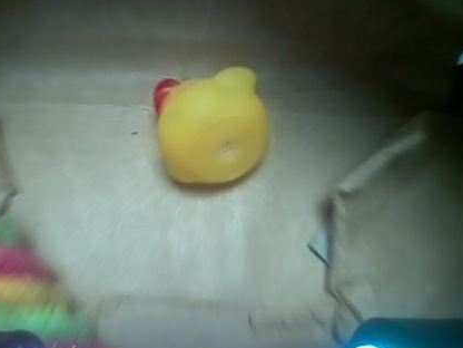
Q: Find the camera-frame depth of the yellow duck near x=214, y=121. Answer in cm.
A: It's roughly 9.4 cm from the lens.
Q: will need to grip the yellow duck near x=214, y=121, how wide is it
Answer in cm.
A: I'd put it at 3.0 cm.
